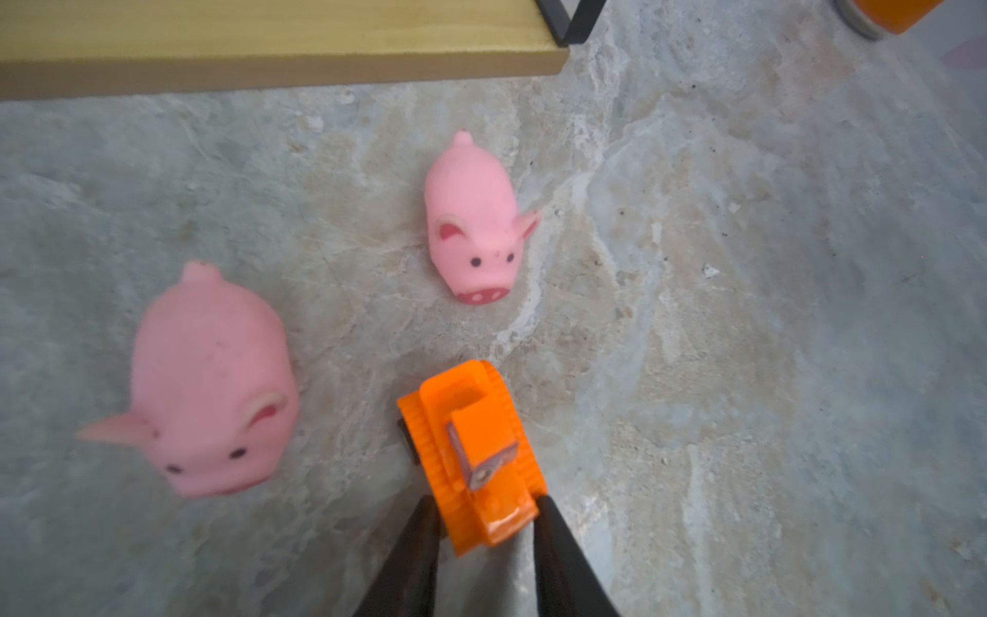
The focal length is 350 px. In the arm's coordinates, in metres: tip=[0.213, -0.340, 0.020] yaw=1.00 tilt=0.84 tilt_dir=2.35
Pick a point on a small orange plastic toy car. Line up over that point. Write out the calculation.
Small orange plastic toy car: pixel (470, 443)
Where the gripper would land: (482, 515)
Gap right in the picture ~ -0.009 m
Gap up in the picture ~ 0.017 m
Picture right, in the arm's axes = (cos(yaw), sin(yaw)) = (cos(1.00), sin(1.00)) = (0.540, 0.841)
Picture up, in the arm's axes = (-sin(yaw), cos(yaw)) = (-0.841, 0.540)
Move = gap right * picture right + gap up * picture up = -0.009 * (0.540, 0.841) + 0.017 * (-0.841, 0.540) = (-0.019, 0.002) m
New position = tip + move = (0.213, -0.340) + (-0.019, 0.002) = (0.194, -0.338) m
Length of the move = sqrt((-0.019)**2 + 0.002**2) = 0.019 m
Lined up before moving (within 0.02 m)? 0.019 < 0.02, so yes
